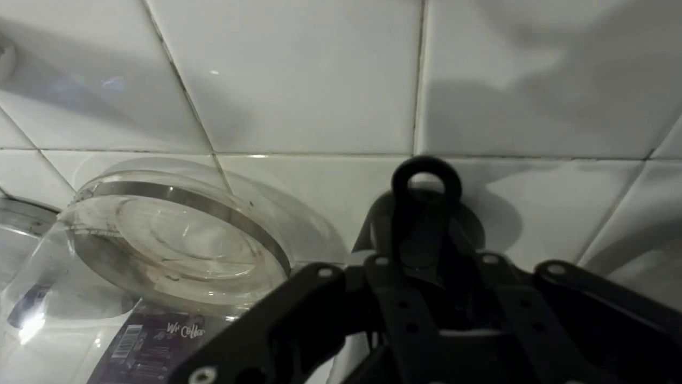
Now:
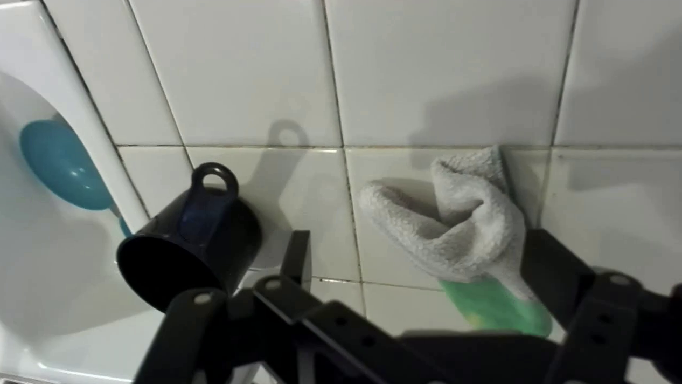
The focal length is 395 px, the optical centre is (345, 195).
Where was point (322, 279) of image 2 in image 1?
out of view
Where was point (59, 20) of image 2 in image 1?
out of view
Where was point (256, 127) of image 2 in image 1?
out of view
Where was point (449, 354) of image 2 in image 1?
on the gripper
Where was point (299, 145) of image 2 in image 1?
out of view
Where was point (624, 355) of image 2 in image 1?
on the gripper
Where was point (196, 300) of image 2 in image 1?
on the gripper
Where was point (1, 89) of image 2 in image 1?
out of view
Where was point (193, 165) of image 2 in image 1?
out of view
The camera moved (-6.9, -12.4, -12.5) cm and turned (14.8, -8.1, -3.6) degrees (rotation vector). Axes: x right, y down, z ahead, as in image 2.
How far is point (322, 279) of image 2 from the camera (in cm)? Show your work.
Same point in image 1: out of view, so can't triangulate
Depth ≈ 30.8 cm
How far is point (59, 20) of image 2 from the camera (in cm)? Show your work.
Same point in image 1: out of view, so can't triangulate
Depth ≈ 23.7 cm
